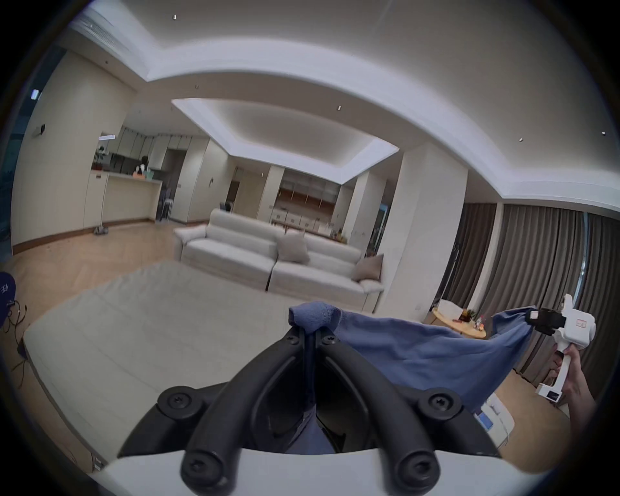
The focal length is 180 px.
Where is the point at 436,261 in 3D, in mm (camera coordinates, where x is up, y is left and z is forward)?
(-166, -1606, 1979)

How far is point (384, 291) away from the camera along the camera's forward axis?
6.775 feet

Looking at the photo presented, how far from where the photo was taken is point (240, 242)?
2.432 meters

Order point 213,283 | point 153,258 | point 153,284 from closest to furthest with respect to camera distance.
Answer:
point 153,284, point 213,283, point 153,258

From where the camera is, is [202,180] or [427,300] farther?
[202,180]

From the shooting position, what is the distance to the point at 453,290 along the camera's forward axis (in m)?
2.910

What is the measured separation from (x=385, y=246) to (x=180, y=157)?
230.20 inches

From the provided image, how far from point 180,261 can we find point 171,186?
405.5 cm

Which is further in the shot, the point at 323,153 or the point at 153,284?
the point at 323,153

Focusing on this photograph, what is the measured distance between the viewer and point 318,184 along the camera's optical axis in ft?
18.541

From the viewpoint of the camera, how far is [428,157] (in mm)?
1730

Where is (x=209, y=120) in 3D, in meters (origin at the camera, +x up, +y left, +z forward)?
(2.966, 2.334, 3.140)

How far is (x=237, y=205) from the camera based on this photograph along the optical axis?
652.4 cm

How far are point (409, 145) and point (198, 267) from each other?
317.3cm

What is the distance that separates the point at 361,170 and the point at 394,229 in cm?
234.1

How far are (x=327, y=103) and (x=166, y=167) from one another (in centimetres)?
508.5

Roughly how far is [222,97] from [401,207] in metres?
2.951

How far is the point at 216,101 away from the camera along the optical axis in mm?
2386

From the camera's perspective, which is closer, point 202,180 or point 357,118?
point 357,118

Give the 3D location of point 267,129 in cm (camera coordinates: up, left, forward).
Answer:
(268.3, 96.6, 351.5)

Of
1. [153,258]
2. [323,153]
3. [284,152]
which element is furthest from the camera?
[284,152]

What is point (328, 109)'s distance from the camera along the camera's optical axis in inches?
72.80

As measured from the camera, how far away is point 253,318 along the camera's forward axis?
79.5 cm
